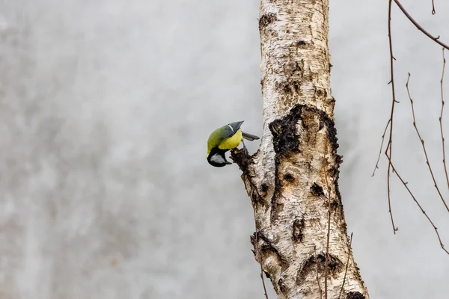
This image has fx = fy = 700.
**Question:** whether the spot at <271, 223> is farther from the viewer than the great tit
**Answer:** no

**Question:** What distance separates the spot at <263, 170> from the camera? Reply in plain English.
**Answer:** Maybe 70.2 cm.

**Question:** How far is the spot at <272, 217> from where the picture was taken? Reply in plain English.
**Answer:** Approximately 66.6 cm.

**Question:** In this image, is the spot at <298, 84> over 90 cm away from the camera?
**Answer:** no

